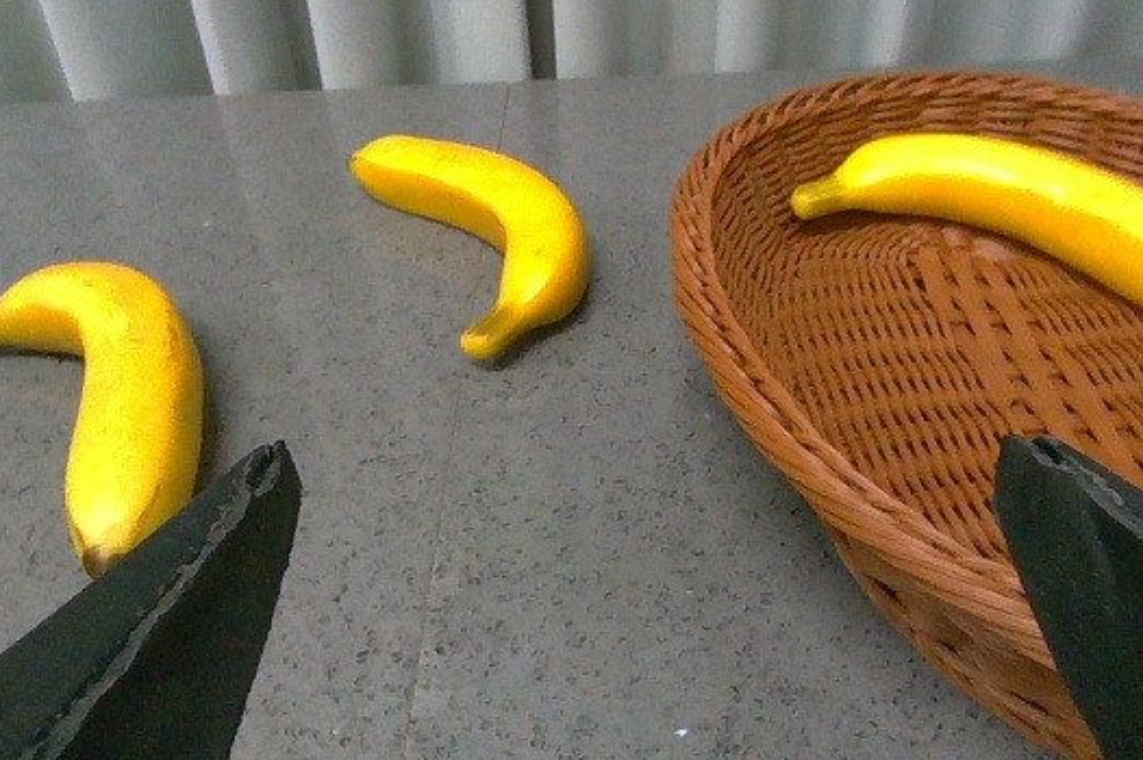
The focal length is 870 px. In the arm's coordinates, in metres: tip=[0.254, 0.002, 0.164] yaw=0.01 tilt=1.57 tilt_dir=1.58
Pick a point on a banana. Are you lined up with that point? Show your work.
Banana: pixel (1028, 200)
Where the gripper would land if lowered straight down: below the image
Offset right in the image ≈ 0.187 m
Offset up in the image ≈ 0.256 m
Image right, in the arm's axes = (cos(yaw), sin(yaw)) = (cos(0.01), sin(0.01)) = (1.000, 0.010)
Image up, in the arm's axes = (-sin(yaw), cos(yaw)) = (-0.010, 1.000)
Move = offset right × image right + offset up × image up = 0.187 × (1.000, 0.010) + 0.256 × (-0.010, 1.000) = (0.184, 0.258) m
Goal = tip + move = (0.254, 0.002) + (0.184, 0.258) = (0.438, 0.260) m
Distance to move = √(0.184² + 0.258²) = 0.317 m
Lined up (within 0.02 m)? 0.317 ≥ 0.02, so no
